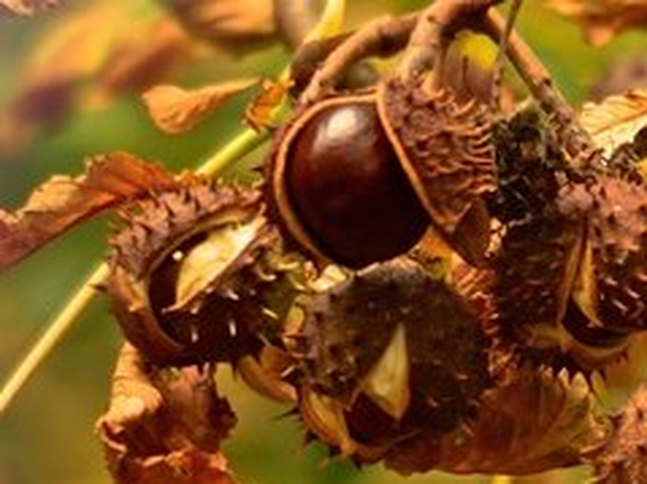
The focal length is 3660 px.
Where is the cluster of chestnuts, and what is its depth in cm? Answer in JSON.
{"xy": [399, 263], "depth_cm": 70.3}
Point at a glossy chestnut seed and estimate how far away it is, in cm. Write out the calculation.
Position in the image: (345, 185)
Edges: (307, 109), (383, 258)
Apparent size = sqrt((383 - 307)^2 + (258 - 109)^2) = 167 px
Real size: about 3.1 cm
Depth = focal length * real size / apparent size = 3660 * 3.1 / 167 = 67.9 cm
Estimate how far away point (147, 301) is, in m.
0.717
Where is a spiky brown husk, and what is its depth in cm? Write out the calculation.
Position in the image: (540, 258)
Edges: (515, 114), (561, 371)
Apparent size = sqrt((561 - 515)^2 + (371 - 114)^2) = 261 px
Real size: about 5.0 cm
Depth = focal length * real size / apparent size = 3660 * 5.0 / 261 = 70.1 cm
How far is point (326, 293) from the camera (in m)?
0.700
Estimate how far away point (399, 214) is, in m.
0.685
